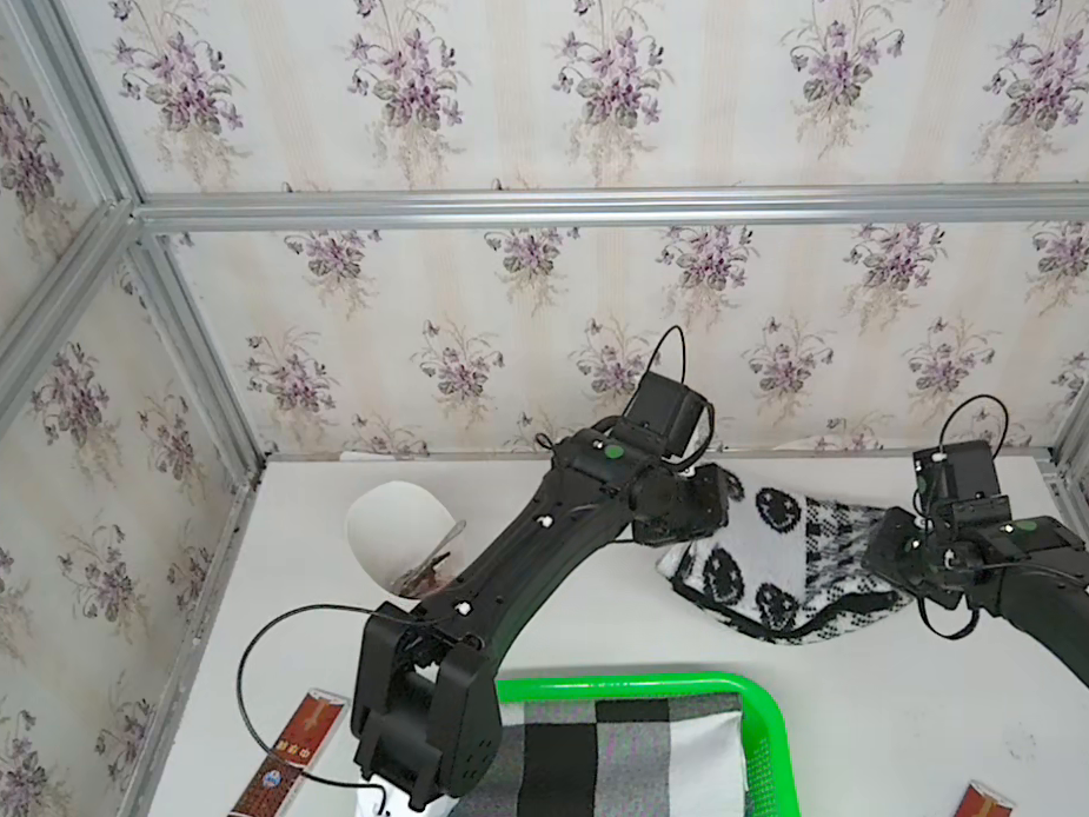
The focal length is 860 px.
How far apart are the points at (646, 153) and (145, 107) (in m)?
0.52
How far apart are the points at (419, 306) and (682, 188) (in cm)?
35.9
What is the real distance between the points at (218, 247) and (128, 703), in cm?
53.8
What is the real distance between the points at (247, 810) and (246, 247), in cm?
63.8
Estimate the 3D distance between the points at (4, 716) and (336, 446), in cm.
56.3
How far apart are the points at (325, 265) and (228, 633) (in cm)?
46.6
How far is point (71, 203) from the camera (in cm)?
88.7
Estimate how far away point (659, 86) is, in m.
0.90
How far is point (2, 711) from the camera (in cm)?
79.1
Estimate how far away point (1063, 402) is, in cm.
122.1
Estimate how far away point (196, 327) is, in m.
1.07
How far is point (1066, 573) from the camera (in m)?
0.61
